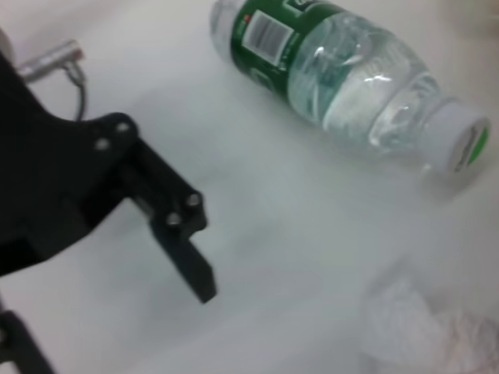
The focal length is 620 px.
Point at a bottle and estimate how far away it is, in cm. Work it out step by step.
Position in the image: (348, 69)
Endpoints: (319, 129), (375, 26)
Size in the image = √((375 − 319)² + (129 − 26)²) = 117 px
Physical size ≈ 5.8 cm
Depth = focal length × physical size / size in the image = 620 × 5.8 / 117 = 30.7 cm
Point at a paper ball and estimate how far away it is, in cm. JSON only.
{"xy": [440, 371], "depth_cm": 26.2}
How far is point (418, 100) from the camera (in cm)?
29.2
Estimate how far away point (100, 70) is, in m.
0.455
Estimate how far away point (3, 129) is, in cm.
22.4
